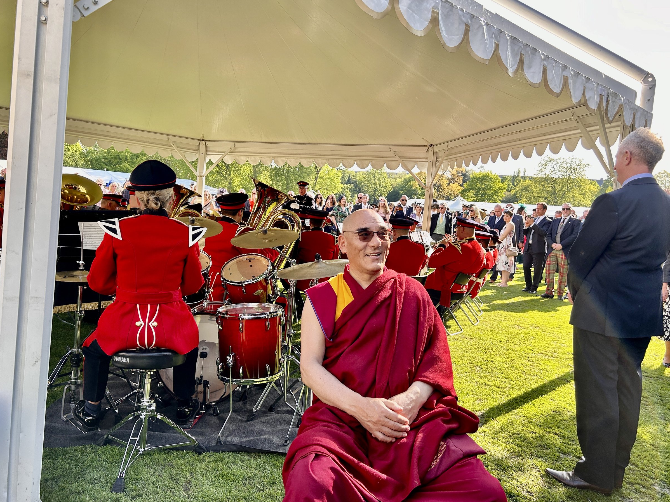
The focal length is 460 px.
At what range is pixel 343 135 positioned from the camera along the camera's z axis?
10.6 m

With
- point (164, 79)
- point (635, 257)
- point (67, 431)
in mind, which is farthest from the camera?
point (164, 79)

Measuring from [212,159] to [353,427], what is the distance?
11626mm

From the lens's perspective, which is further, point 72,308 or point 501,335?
point 501,335

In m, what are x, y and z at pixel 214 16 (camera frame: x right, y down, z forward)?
(-1.62, -3.14, 6.12)

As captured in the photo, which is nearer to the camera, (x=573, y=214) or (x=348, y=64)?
(x=348, y=64)

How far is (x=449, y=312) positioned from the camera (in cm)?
791

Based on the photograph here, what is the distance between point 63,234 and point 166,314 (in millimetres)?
2094

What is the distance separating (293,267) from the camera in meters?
3.85

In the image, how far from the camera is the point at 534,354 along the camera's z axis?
6917 millimetres

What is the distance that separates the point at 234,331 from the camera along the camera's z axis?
376cm

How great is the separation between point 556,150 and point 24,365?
6.76m

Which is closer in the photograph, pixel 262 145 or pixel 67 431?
pixel 67 431

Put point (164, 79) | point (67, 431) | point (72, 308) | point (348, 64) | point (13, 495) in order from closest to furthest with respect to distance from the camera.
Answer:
point (13, 495) → point (67, 431) → point (72, 308) → point (348, 64) → point (164, 79)

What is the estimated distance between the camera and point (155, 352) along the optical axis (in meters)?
3.22

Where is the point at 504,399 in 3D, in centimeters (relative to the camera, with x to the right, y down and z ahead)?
(188, 165, 509)

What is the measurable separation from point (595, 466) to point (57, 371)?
4.82m

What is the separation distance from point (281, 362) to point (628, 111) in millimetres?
3950

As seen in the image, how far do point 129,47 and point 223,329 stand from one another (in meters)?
5.45

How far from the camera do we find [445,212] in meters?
15.5

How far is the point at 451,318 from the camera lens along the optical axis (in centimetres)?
889

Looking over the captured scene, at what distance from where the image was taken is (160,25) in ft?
20.9

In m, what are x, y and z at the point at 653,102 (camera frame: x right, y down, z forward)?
(2.82, -1.32, 4.09)
